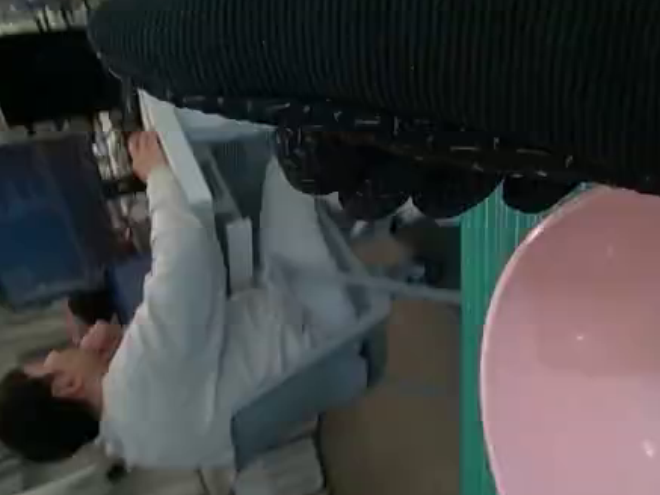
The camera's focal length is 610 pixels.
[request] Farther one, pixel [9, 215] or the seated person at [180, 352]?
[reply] My answer is pixel [9, 215].
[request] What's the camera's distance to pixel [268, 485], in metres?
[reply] 3.394 metres, roughly.
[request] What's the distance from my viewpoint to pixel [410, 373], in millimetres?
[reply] 2252 millimetres.
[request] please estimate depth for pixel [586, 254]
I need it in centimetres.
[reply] 17.4 centimetres or so.
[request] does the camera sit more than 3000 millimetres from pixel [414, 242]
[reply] No.
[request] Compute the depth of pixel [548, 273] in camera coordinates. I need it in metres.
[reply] Approximately 0.185 metres.
